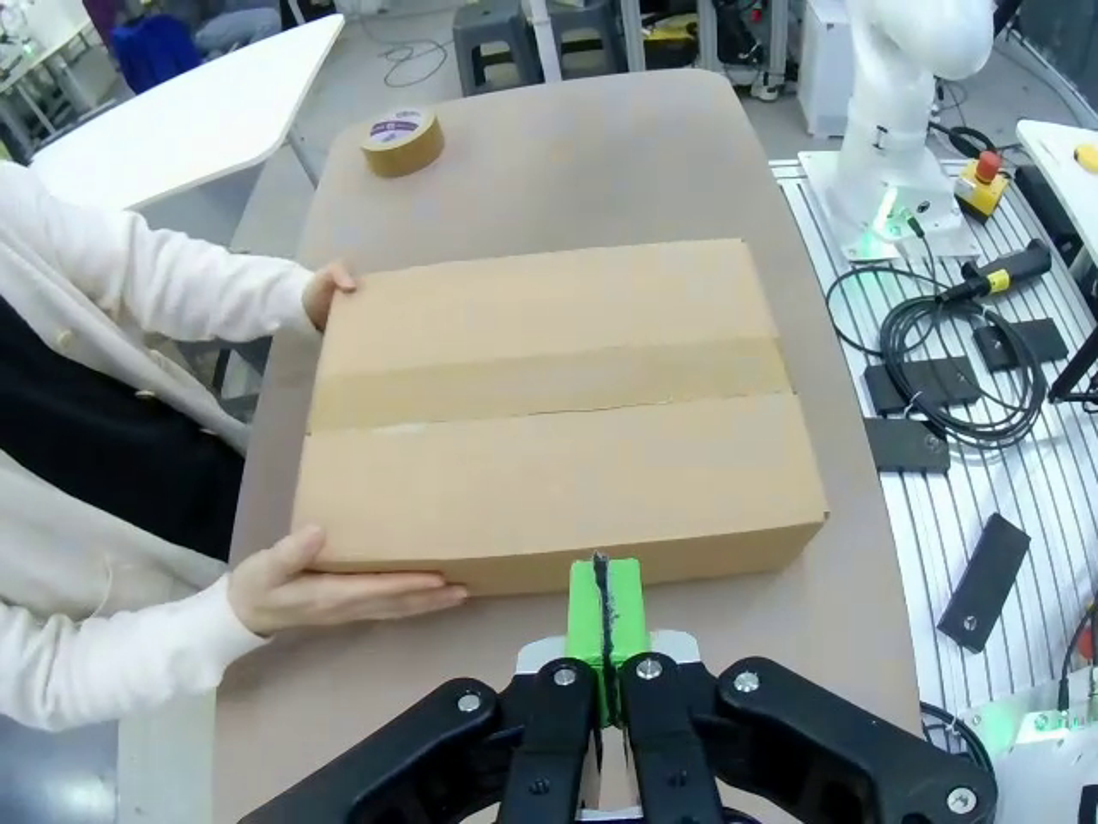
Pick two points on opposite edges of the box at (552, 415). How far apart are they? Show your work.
Actual size ≈ 26.8 cm
Edge pixels: (540, 255), (565, 587)
Size in pixels = sqrt((565 - 540)^2 + (587 - 255)^2) = 333 px
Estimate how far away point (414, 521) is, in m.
0.41
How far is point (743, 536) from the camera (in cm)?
38.2
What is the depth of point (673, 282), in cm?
47.4
